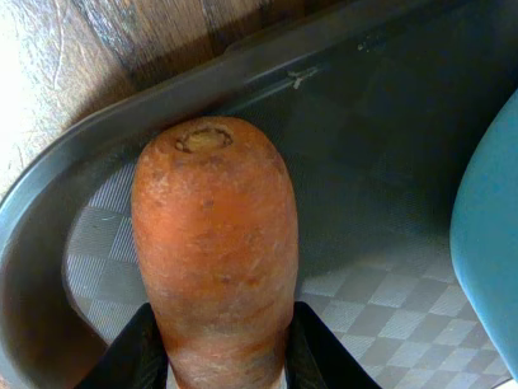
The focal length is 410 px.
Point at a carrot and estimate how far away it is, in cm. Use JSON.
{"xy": [213, 192], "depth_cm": 6.3}
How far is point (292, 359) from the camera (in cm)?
8.2
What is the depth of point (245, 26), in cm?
7.4
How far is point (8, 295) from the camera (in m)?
0.084
